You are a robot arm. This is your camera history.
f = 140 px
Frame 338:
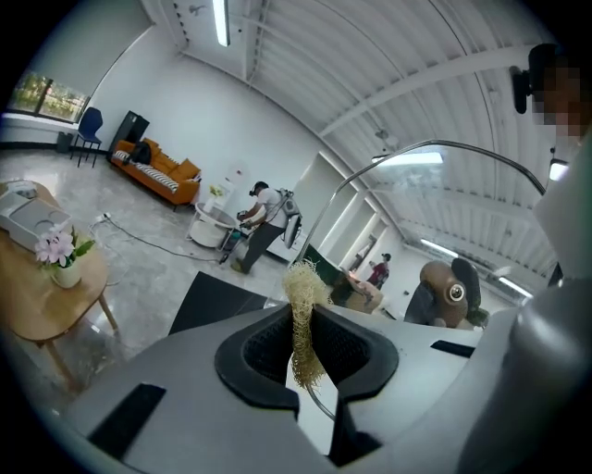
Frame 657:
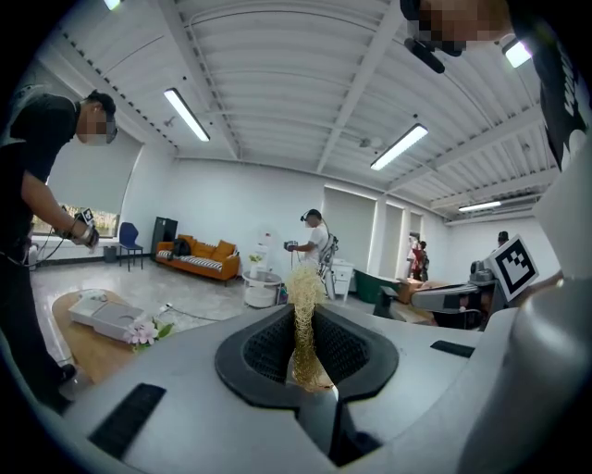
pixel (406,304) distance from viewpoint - 2.61 m
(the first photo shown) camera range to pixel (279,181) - 2.77 m
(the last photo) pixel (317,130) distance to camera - 1.99 m
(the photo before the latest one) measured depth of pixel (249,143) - 2.33 m
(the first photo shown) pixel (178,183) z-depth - 1.73 m
